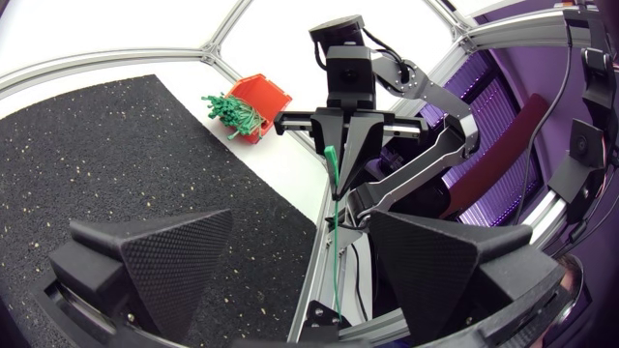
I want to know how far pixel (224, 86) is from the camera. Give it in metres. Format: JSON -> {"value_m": 0.740}
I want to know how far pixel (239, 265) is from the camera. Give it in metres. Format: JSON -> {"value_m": 0.304}
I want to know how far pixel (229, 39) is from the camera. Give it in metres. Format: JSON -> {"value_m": 0.771}
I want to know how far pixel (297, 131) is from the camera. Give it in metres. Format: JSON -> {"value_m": 0.824}
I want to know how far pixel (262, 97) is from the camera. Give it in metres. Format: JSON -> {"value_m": 0.700}
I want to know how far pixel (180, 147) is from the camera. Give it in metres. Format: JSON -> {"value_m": 0.387}
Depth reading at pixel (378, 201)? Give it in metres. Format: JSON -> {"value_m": 0.411}
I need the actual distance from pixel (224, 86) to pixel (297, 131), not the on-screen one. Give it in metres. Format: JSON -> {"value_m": 0.322}
